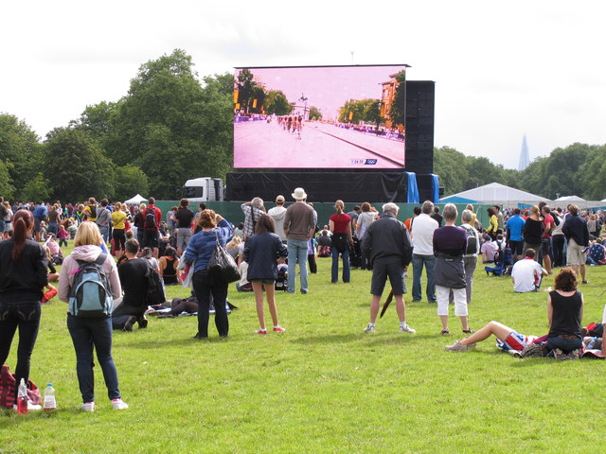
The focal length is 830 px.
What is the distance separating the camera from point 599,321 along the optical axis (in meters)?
12.2

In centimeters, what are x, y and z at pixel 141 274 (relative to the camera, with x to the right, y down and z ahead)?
(-227, 67, 1166)

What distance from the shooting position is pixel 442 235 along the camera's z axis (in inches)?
422

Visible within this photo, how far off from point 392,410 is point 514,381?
1.70 metres

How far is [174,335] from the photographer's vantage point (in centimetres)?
1138

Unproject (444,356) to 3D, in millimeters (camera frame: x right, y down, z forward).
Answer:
(1606, 1466, 9398)

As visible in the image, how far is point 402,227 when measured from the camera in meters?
10.9

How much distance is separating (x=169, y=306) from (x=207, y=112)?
51.0 m

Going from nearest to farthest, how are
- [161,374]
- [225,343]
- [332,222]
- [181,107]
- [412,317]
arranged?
[161,374] < [225,343] < [412,317] < [332,222] < [181,107]

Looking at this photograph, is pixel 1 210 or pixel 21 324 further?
pixel 1 210

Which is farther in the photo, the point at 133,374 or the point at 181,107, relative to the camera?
the point at 181,107

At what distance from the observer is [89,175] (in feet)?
224

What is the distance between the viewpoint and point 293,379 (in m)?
8.25

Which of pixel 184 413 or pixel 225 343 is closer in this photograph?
pixel 184 413

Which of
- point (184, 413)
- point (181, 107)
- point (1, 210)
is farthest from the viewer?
point (181, 107)

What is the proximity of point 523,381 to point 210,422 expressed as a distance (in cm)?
314

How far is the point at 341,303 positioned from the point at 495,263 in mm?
9084

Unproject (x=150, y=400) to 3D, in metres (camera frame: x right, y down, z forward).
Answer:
(-1.38, 1.57, 7.48)

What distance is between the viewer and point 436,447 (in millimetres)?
5816

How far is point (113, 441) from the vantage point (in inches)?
243

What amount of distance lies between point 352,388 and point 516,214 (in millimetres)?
13106

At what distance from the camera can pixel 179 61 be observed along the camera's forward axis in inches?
2618

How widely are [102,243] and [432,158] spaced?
28.9 meters
